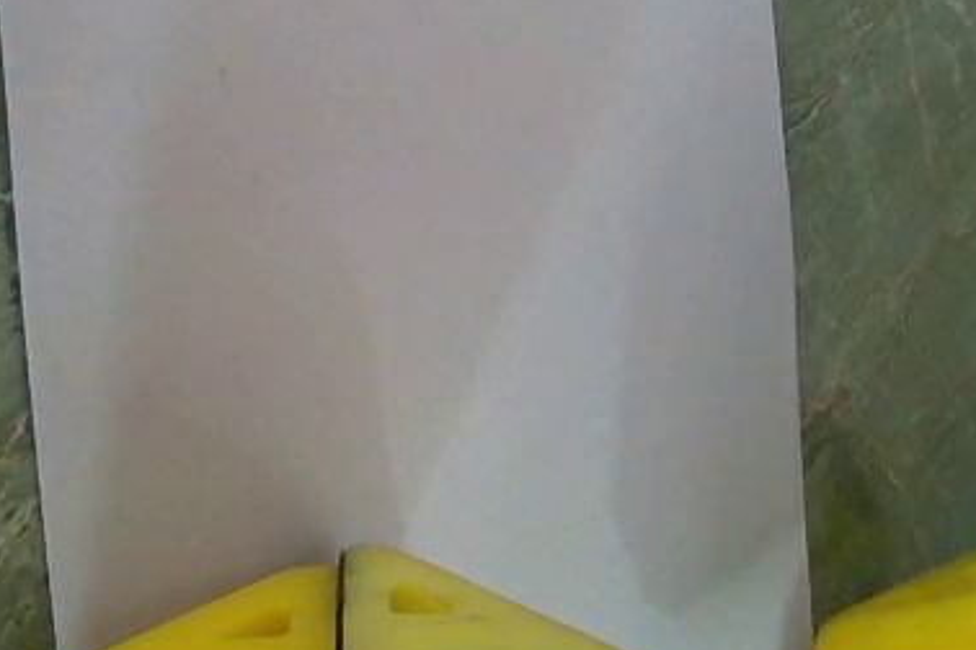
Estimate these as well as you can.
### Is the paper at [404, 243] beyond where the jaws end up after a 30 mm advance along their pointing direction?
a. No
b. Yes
a. No

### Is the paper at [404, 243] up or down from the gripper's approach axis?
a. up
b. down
a. up

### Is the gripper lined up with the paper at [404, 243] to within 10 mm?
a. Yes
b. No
b. No

